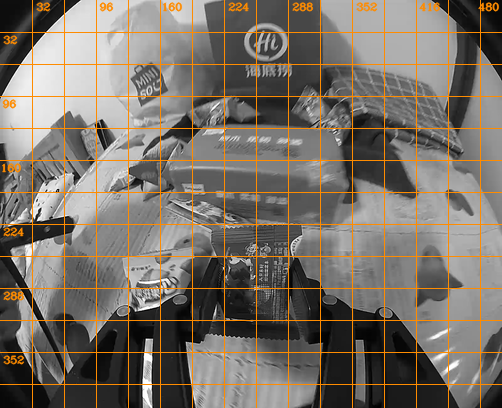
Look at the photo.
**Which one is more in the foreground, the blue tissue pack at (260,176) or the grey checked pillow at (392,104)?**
The blue tissue pack.

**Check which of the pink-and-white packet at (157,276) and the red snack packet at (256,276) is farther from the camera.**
The pink-and-white packet.

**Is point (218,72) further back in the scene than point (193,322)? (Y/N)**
Y.

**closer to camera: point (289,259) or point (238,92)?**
Point (289,259).

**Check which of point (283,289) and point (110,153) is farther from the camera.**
Point (110,153).

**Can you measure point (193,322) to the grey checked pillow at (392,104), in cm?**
46.2 cm.

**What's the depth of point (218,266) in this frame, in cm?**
9.9 cm.

